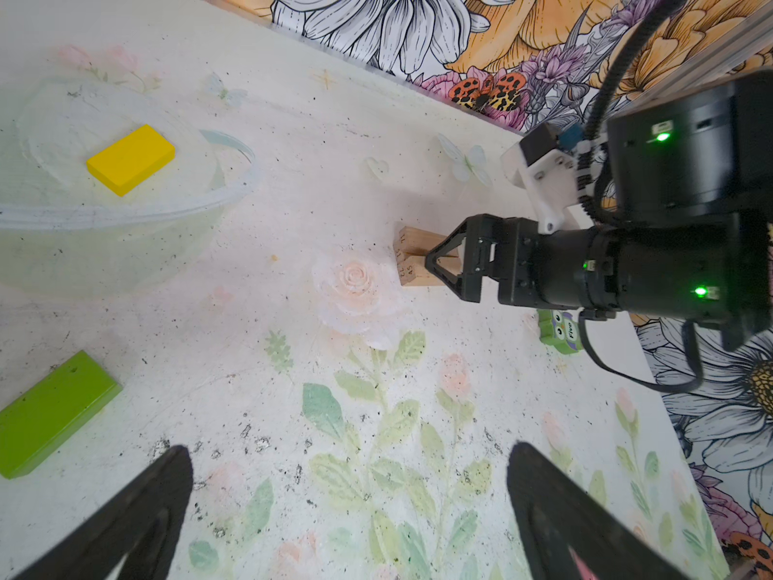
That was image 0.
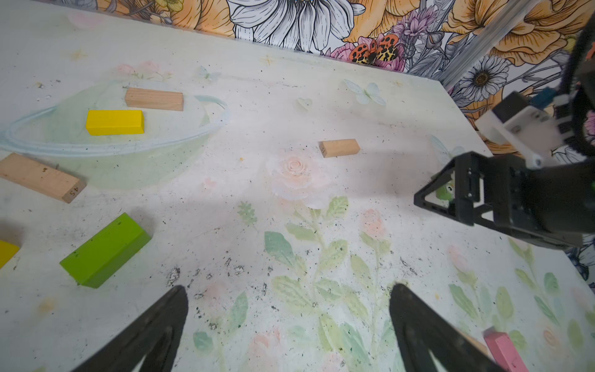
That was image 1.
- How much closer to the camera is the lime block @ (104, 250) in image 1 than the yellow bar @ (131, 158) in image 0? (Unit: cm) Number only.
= 7.2
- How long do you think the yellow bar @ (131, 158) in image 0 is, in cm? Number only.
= 6.3
